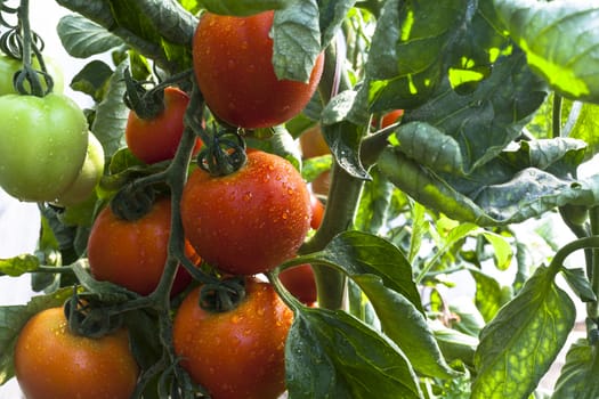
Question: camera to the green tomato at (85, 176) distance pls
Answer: The camera is 0.622m from the green tomato at (85, 176).

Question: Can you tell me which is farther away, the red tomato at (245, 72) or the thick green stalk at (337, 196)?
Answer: That's the thick green stalk.

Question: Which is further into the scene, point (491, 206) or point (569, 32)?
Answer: Farther: point (491, 206)

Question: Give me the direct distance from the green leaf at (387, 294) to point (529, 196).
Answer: Just about 0.108m.

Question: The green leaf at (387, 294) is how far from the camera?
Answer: Looks like 0.614m.

